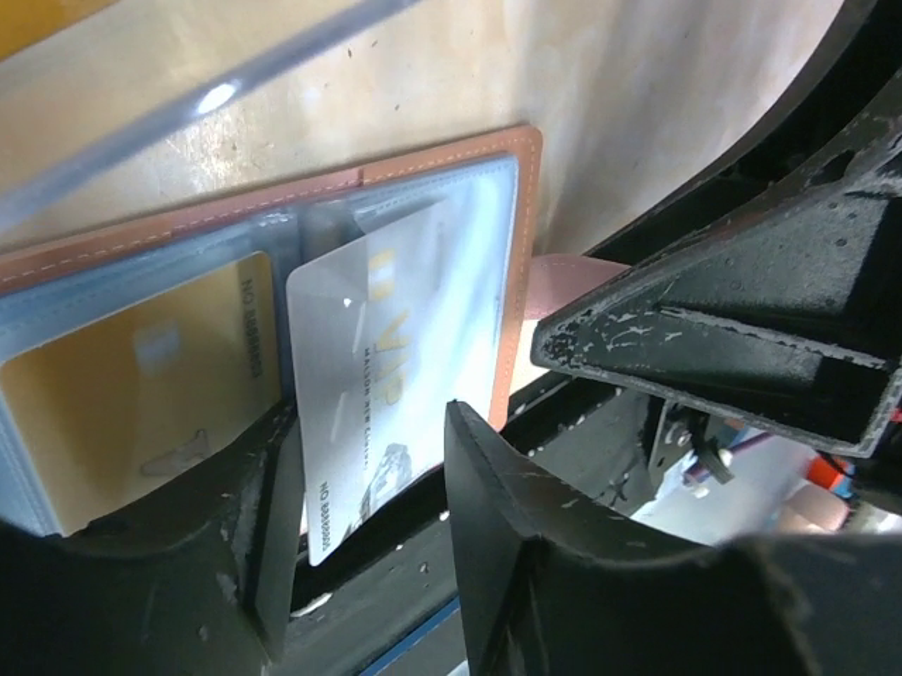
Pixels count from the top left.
Prompt: If this picture were projected onto a screen, which side would the yellow credit card at x=138, y=393 be on for the audience in front: left or right?
Response: left

Prompt: If this image were shown on a transparent display and viewed from its front, is the pale credit card at x=396, y=299 to the left or right of the yellow credit card at x=138, y=393?
Response: right

